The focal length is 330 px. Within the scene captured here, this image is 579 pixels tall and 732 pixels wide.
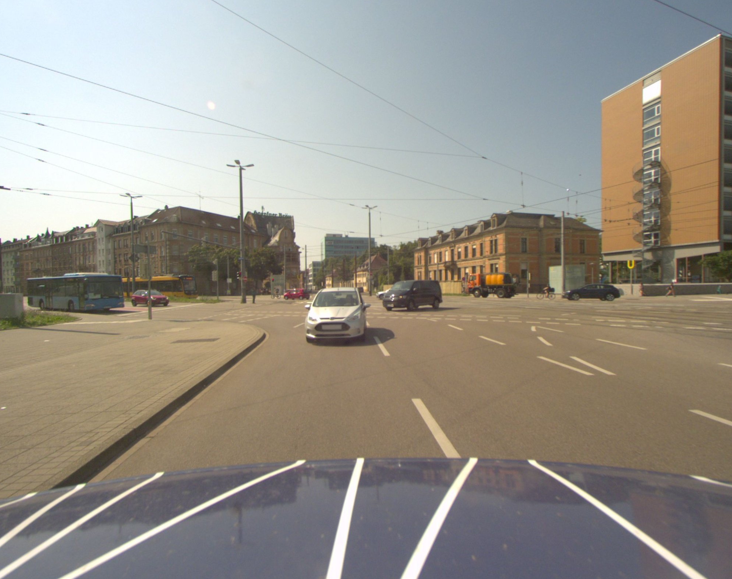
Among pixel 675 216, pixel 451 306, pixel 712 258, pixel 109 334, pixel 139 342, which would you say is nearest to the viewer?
pixel 139 342

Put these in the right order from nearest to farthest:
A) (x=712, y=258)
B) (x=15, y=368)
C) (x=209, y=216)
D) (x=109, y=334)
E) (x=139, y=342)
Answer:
(x=15, y=368)
(x=139, y=342)
(x=109, y=334)
(x=712, y=258)
(x=209, y=216)

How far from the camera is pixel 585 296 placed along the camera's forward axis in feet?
104

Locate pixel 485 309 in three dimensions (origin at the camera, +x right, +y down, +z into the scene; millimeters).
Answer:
(7978, 1342, 22399)

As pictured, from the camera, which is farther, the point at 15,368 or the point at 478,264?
the point at 478,264

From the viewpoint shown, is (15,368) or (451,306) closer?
(15,368)

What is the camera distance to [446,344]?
9.37 meters

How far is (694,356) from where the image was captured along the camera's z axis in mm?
7619

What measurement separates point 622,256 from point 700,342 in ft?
227

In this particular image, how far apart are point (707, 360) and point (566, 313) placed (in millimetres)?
12137

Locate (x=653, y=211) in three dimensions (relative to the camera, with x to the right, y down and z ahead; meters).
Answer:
(50.35, -13.72, 59.53)

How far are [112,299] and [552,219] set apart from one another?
63308 millimetres

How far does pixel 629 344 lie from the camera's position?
9253 millimetres

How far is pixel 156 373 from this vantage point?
6527mm

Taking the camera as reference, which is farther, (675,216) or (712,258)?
(675,216)

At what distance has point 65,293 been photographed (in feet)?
86.8

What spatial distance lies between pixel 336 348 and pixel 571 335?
7659mm

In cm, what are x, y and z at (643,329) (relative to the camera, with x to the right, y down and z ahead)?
(995, 145, 1214)

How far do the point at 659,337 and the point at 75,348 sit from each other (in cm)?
1777

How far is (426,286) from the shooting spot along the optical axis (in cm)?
2225

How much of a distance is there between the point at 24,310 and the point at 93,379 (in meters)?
13.8

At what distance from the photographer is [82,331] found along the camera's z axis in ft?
45.4

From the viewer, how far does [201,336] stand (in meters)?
11.9
